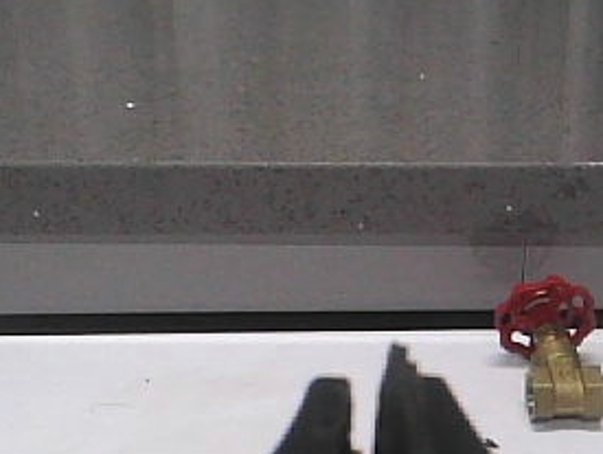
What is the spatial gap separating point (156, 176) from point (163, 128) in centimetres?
6.3

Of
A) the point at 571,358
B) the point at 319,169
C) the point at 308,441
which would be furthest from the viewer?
the point at 319,169

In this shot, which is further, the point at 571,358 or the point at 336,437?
the point at 571,358

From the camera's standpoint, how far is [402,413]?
110 mm

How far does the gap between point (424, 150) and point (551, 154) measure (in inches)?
2.67

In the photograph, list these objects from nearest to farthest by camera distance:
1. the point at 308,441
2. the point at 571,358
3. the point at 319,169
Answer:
the point at 308,441, the point at 571,358, the point at 319,169

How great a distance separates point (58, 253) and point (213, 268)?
3.20 inches

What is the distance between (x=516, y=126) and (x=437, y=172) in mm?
86

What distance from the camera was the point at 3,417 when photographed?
515 millimetres

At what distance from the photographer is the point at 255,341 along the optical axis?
57.9cm

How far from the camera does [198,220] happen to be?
0.568 m

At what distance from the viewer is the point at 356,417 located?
499 mm

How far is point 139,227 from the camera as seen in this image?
57.0 cm

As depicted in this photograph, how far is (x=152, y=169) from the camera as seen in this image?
55.5cm

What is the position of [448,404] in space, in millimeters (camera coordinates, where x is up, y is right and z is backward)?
(-18, 15, -111)

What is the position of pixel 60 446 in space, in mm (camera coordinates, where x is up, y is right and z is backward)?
(-97, -106, -490)

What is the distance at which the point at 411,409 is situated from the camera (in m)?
0.110

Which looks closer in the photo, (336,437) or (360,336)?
(336,437)

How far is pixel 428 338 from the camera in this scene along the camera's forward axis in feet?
1.890

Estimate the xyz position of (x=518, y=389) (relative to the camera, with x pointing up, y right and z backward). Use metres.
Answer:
(-0.080, 0.107, -0.524)

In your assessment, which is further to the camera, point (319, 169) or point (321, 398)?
point (319, 169)

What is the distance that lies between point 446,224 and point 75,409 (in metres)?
0.207

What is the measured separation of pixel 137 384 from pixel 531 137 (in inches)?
9.88
